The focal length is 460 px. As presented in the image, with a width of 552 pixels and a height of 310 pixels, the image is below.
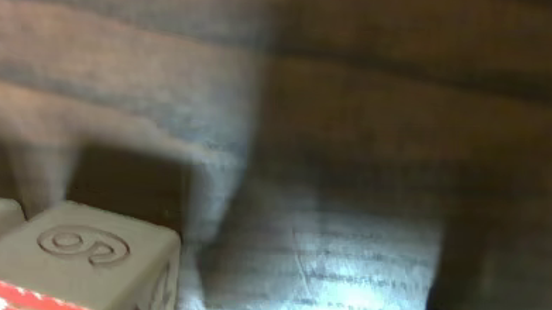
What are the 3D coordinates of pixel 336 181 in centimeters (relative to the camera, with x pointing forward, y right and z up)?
(8.9, 1.2, -0.5)

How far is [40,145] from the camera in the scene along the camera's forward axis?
102 millimetres

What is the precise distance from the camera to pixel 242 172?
9.3 cm

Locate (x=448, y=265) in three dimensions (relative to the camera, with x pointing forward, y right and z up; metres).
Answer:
(0.088, 0.034, -0.022)

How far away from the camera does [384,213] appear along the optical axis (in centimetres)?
8.8

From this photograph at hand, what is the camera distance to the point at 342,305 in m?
0.096

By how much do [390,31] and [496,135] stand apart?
26 mm

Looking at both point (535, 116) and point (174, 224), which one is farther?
point (174, 224)

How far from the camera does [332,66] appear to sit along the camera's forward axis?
83mm

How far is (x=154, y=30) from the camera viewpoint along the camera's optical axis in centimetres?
8.9

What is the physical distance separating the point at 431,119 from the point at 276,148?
2.9cm

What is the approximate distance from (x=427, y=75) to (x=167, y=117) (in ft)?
0.164

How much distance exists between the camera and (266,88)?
87 mm

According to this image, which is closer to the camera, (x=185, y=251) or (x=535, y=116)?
(x=535, y=116)

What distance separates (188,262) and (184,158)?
25 mm

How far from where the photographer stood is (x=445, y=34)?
77mm

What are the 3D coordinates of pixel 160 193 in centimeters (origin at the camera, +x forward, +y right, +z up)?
(9.9, -2.5, -0.8)

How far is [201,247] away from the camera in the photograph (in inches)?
3.95

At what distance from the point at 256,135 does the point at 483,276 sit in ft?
0.172

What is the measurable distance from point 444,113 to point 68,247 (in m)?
0.075

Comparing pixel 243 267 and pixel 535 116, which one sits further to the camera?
pixel 243 267
